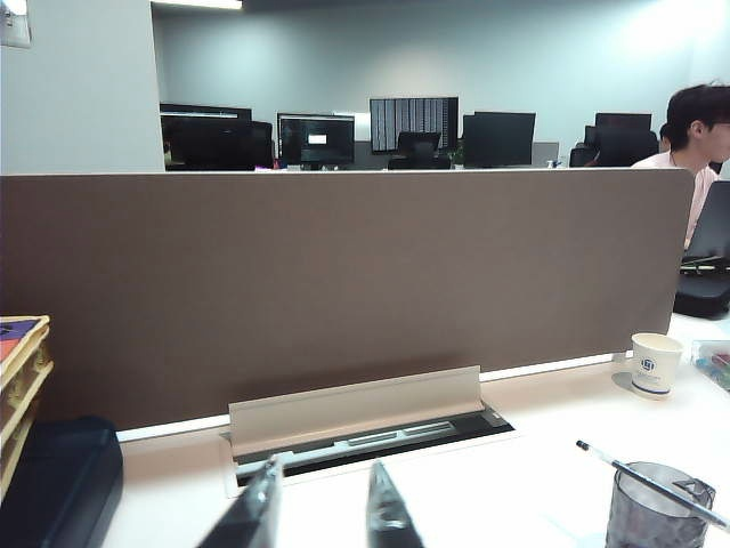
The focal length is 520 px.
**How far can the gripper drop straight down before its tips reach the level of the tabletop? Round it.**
14 inches

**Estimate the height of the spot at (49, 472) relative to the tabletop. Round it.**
4 inches

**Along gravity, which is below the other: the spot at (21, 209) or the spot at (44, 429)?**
the spot at (44, 429)

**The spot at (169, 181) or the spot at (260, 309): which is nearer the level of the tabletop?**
the spot at (260, 309)

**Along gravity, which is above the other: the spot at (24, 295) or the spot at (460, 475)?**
the spot at (24, 295)

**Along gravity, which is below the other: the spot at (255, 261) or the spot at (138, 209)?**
the spot at (255, 261)

